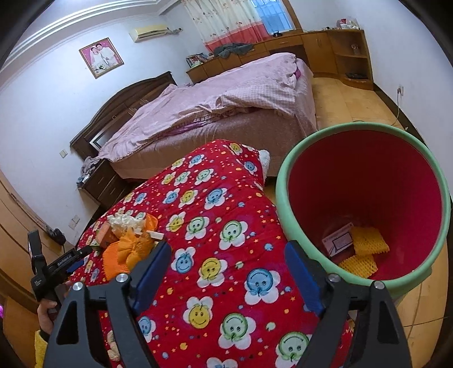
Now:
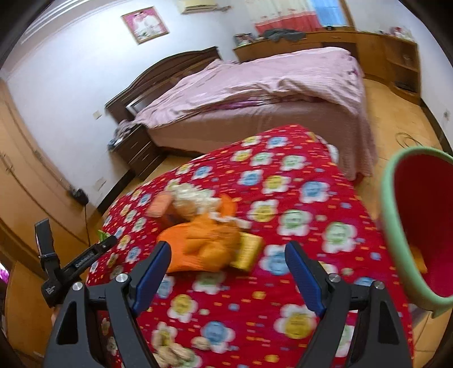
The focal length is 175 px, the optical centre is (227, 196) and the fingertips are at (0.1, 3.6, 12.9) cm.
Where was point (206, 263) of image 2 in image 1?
[129, 268]
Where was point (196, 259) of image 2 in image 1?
[125, 266]
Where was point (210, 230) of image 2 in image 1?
[132, 242]
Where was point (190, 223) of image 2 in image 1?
[120, 239]
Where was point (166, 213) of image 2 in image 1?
[108, 235]
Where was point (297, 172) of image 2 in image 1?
[205, 184]
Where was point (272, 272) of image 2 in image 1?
[178, 271]
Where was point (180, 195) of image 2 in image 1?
[113, 221]
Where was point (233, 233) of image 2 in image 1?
[144, 241]
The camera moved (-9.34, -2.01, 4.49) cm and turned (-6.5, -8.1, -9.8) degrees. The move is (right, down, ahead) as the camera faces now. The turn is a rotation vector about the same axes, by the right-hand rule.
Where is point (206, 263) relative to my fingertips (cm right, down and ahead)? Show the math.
In image 1: (129, 268)
Lens distortion: too large to triangulate
Depth: about 17.9 cm
Right of the camera: about -2.3 cm
Down from the camera: about 7.3 cm
From the fingertips = (right, down, depth) - fingertips = (-2.3, 7.3, 17.9) - (0.1, 3.6, 12.9) = (-2.4, 3.7, 5.0) cm
Between the fingers? no
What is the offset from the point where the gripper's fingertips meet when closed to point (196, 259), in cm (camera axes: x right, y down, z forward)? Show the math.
In image 1: (125, 266)
Lens distortion: too large to triangulate
Depth: about 19.0 cm
Right of the camera: about -3.5 cm
Down from the camera: about 7.2 cm
From the fingertips = (right, down, depth) - fingertips = (-3.5, 7.2, 19.0) - (0.1, 3.6, 12.9) = (-3.6, 3.6, 6.1) cm
Between the fingers? no
